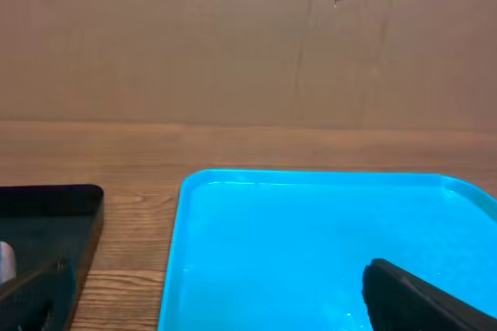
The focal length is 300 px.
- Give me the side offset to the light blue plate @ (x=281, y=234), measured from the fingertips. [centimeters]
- 6.8 centimetres right to line up with the light blue plate.
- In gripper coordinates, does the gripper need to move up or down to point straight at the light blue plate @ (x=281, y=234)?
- In the gripper's frame, the vertical direction toward the light blue plate @ (x=281, y=234) is down.
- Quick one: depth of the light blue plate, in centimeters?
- Around 33.4 centimetres.
